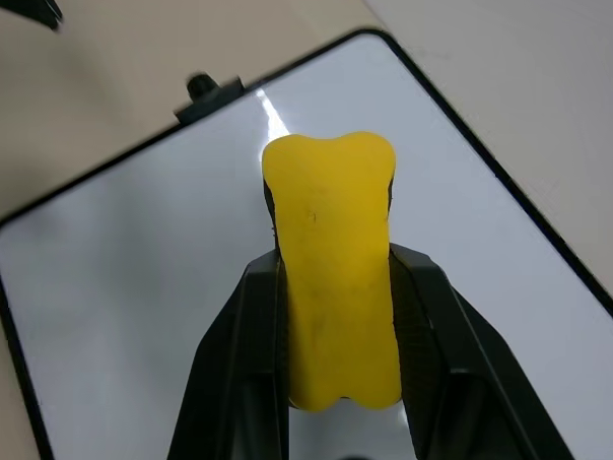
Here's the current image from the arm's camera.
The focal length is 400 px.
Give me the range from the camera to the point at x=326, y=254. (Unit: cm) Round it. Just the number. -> 9
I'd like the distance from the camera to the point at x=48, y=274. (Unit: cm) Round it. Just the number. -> 16
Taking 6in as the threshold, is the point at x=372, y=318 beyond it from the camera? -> no
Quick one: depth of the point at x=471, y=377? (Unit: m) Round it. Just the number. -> 0.06
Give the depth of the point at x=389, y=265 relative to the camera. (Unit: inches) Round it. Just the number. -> 4
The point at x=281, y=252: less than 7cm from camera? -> no
